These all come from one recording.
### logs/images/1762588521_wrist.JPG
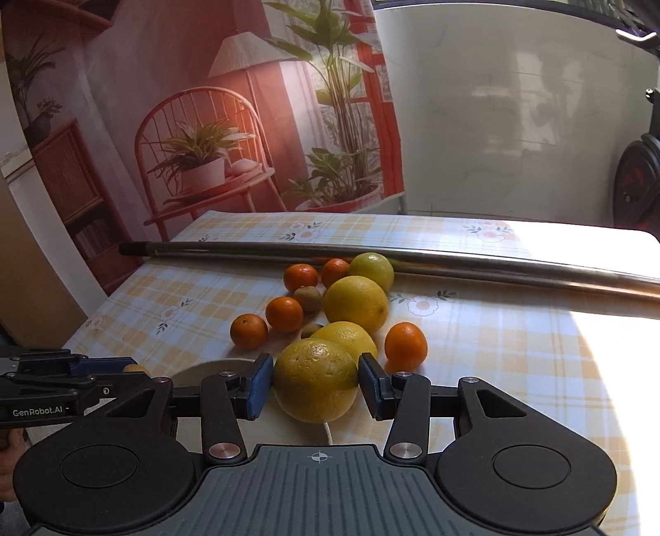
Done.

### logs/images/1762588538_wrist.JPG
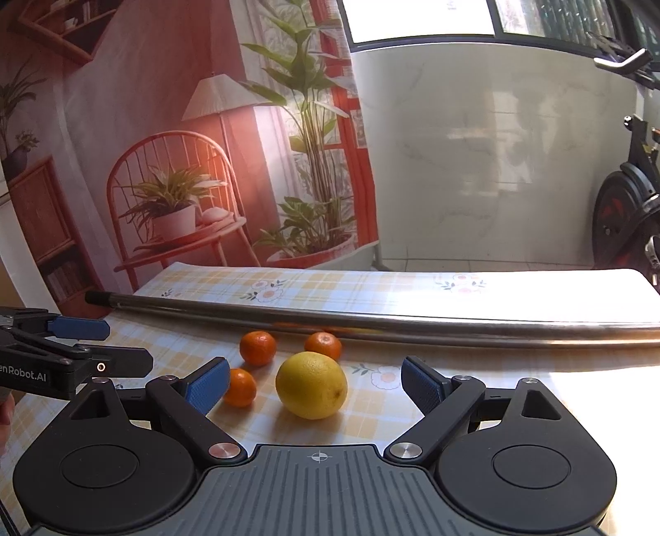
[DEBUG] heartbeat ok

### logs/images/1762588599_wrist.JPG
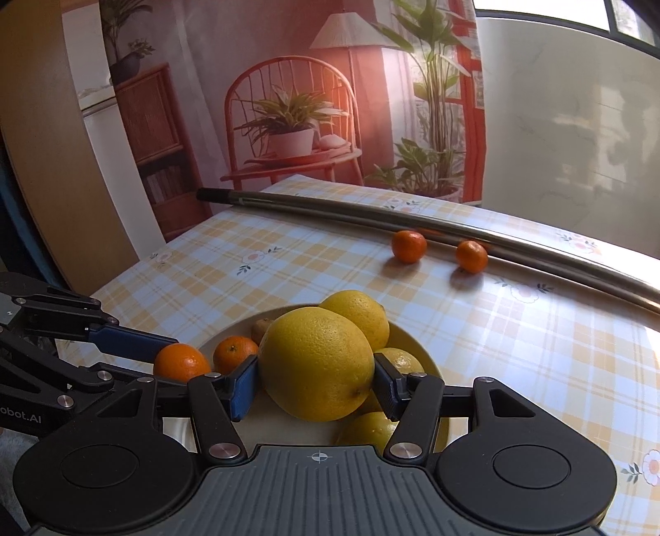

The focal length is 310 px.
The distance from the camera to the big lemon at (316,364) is five inches.
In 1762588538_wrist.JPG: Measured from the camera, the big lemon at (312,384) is nine inches away.
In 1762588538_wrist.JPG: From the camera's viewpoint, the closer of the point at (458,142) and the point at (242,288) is the point at (242,288).
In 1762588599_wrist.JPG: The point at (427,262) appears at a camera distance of thirteen inches.
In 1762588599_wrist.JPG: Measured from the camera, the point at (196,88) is twenty-nine inches away.
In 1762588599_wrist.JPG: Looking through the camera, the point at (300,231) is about seventeen inches away.
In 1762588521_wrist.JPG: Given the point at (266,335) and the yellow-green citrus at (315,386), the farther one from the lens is the point at (266,335).
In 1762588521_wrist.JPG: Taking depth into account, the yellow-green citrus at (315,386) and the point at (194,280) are fourteen inches apart.
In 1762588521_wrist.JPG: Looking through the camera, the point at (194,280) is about seventeen inches away.
